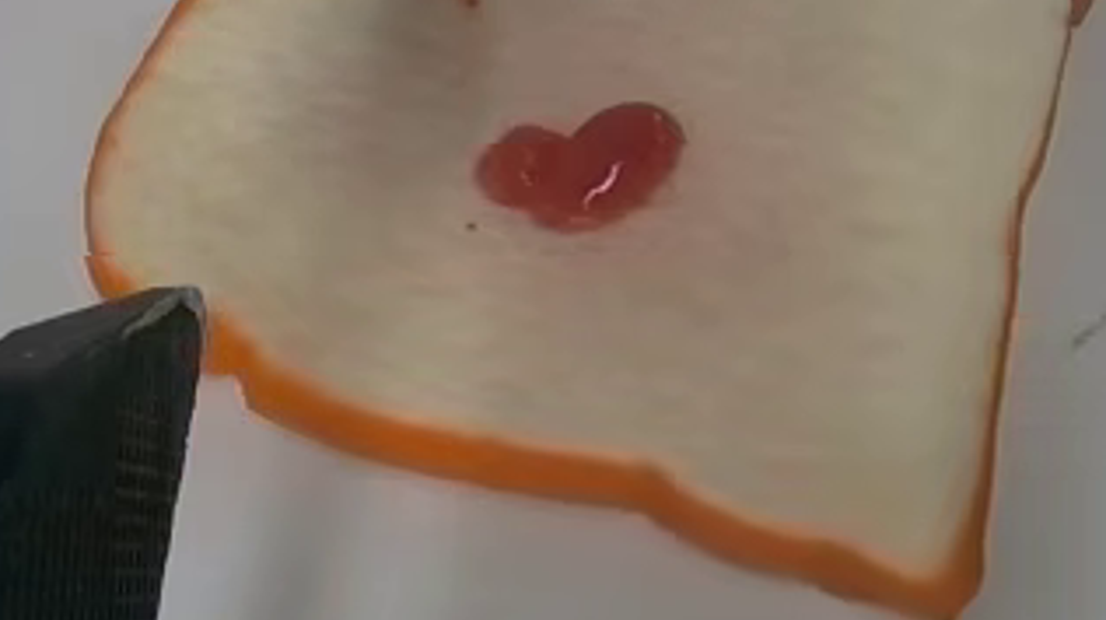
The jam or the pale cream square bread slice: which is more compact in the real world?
The jam
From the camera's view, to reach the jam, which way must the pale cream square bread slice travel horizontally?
Left
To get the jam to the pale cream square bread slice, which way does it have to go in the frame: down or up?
Down
